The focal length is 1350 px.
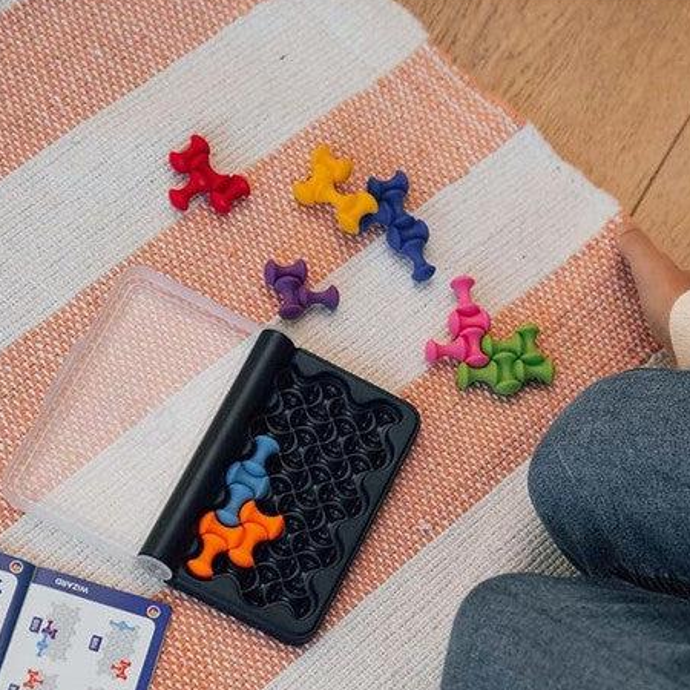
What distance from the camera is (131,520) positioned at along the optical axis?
0.90m

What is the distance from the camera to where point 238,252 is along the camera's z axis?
969 mm

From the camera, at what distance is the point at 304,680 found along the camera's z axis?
870mm

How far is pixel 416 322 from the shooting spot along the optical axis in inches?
37.7

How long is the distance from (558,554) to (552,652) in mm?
164

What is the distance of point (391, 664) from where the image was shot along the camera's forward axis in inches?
34.4

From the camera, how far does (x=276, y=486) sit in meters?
0.90

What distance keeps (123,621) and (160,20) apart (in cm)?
43

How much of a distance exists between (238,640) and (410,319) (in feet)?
0.83

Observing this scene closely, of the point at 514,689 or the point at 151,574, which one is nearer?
the point at 514,689

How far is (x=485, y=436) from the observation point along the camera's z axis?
0.93m

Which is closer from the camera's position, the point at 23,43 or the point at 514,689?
the point at 514,689

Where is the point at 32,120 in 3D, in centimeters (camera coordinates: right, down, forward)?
(-21, -15, 99)

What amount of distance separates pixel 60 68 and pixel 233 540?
0.36 m

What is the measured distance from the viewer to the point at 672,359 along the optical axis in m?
0.97

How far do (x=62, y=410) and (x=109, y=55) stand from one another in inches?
10.1

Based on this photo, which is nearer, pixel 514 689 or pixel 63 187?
pixel 514 689

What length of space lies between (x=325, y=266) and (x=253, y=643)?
0.27 meters

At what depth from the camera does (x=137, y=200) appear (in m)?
0.98

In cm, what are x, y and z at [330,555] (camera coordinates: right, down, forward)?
(-1, 14, 88)

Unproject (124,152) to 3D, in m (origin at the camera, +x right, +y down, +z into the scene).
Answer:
(-0.15, -0.13, 0.99)
